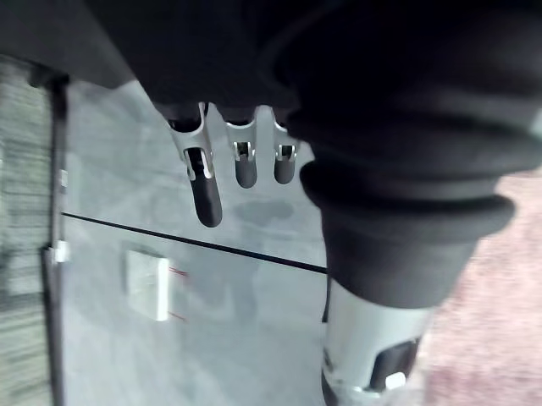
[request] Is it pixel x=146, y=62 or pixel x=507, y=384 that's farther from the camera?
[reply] pixel x=507, y=384
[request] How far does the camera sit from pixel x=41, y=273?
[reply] 517 mm
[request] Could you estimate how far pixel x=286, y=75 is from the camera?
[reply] 61 mm
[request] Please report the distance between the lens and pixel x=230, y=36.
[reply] 60 mm
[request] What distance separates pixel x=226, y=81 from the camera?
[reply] 72 mm
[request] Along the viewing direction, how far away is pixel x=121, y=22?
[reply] 63 mm
